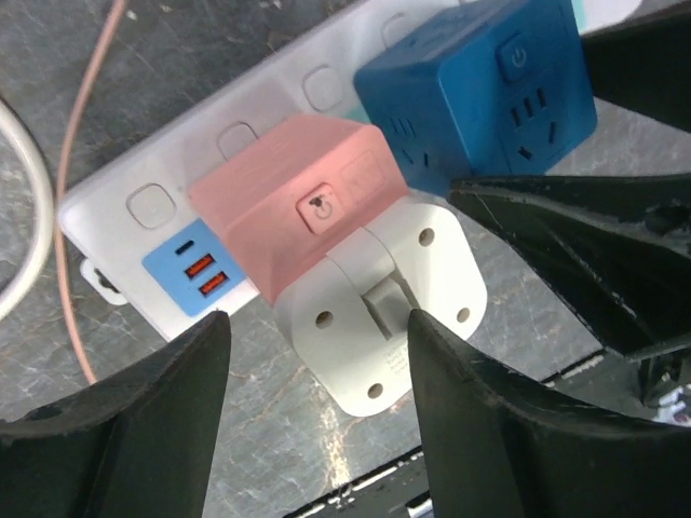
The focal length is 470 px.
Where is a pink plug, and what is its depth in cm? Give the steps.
Position in the image: (313, 180)
Edges: (227, 249), (379, 129)
Apparent span = sqrt((379 - 227)^2 + (249 - 129)^2) = 194 px
Real span ≈ 5.8 cm
Depth = focal length * real span / apparent span = 470 * 5.8 / 194 = 14.1 cm
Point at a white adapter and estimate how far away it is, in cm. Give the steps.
Position in the image: (400, 269)
Edges: (310, 369), (467, 240)
Apparent span = sqrt((467 - 310)^2 + (369 - 240)^2) = 203 px
Real span ≈ 6.3 cm
Depth = focal length * real span / apparent span = 470 * 6.3 / 203 = 14.6 cm
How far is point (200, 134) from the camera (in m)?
0.18
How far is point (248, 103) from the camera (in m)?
0.18
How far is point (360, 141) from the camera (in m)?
0.14
